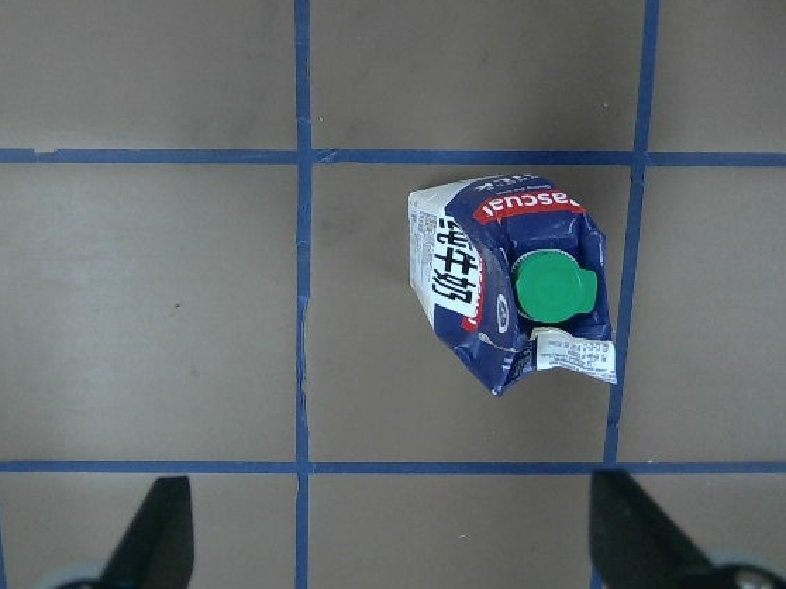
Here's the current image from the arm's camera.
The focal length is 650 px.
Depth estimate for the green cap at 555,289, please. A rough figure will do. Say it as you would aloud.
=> eleven inches
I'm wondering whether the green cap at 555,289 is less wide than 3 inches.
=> yes
